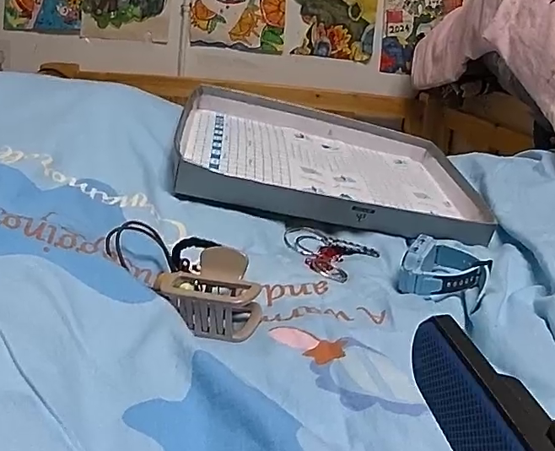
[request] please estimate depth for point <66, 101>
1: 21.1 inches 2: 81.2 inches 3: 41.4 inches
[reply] 1: 21.1 inches
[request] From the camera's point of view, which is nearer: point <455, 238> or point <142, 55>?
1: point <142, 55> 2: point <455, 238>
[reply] 2: point <455, 238>
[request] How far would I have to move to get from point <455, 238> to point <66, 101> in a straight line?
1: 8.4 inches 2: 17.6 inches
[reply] 2: 17.6 inches
